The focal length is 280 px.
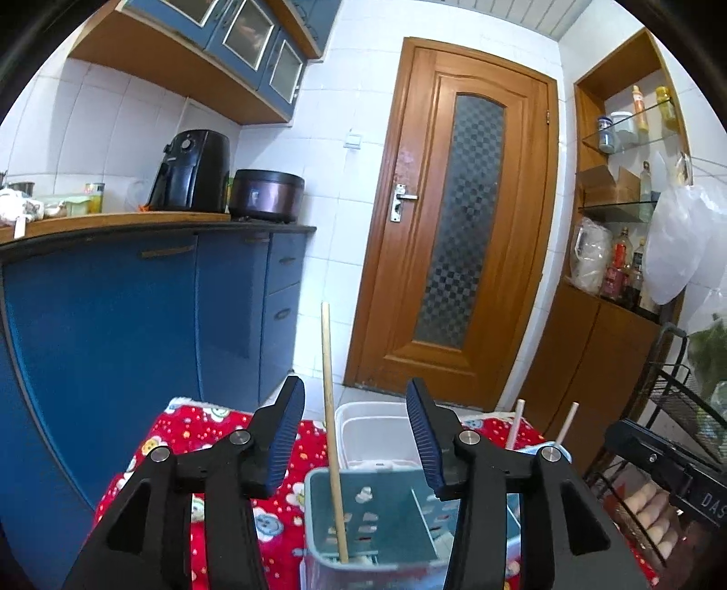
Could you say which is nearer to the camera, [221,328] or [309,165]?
[221,328]

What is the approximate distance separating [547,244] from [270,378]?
146.6 cm

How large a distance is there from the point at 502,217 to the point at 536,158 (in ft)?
1.276

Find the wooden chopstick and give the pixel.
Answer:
(331, 426)

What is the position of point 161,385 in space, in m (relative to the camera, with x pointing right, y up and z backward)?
(-0.443, -0.169, -0.505)

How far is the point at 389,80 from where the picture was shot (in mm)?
1037

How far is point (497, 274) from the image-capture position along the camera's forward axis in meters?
1.214

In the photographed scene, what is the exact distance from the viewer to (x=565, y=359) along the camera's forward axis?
87.7cm

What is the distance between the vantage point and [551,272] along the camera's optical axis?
1140mm

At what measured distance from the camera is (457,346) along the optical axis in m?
1.349

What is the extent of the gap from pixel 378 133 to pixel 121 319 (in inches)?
49.39

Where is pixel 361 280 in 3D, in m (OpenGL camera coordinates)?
(0.014, 0.144, -1.323)

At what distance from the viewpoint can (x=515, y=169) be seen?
106.3 centimetres

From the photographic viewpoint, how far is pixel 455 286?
4.181 feet

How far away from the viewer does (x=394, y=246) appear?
126.2 centimetres

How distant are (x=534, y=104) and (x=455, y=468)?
166.3cm

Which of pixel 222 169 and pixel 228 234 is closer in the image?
pixel 228 234

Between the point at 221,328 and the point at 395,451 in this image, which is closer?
the point at 395,451
